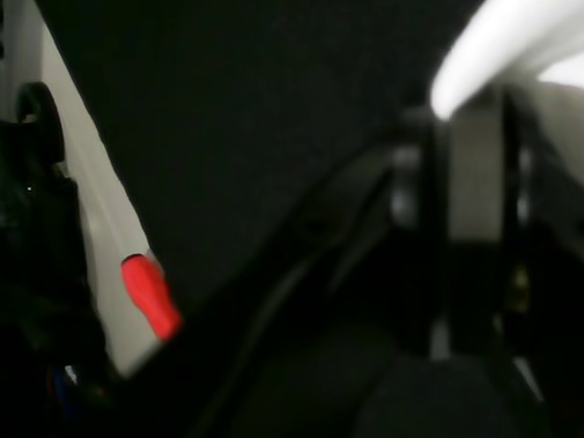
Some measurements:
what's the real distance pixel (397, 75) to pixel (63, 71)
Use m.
0.385
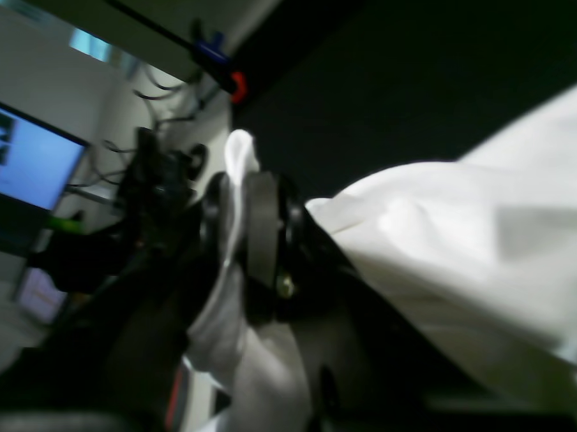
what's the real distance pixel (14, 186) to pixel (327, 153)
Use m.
0.842
